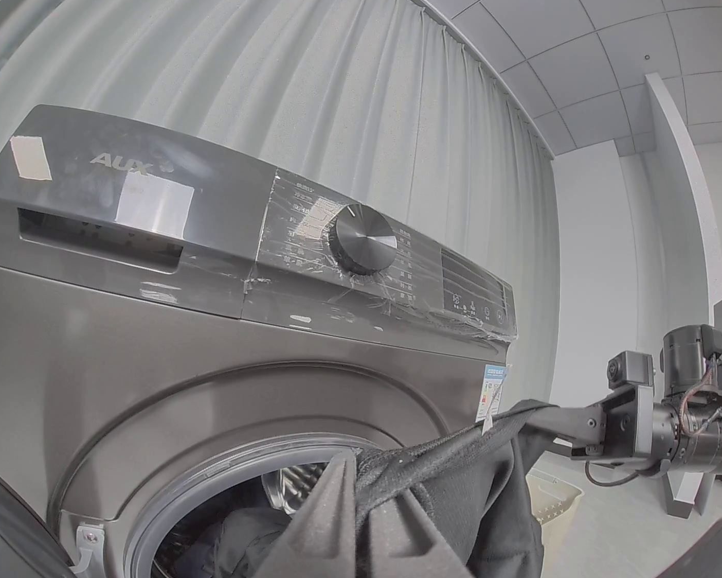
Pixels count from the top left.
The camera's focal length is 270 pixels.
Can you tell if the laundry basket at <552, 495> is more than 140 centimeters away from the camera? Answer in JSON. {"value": false}
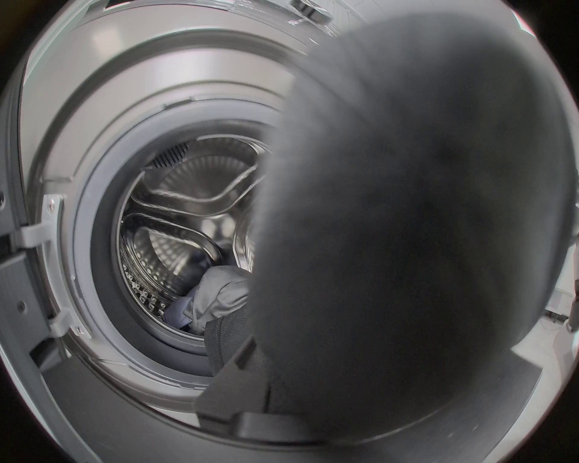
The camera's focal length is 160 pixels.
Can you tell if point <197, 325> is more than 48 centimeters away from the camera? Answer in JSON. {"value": false}
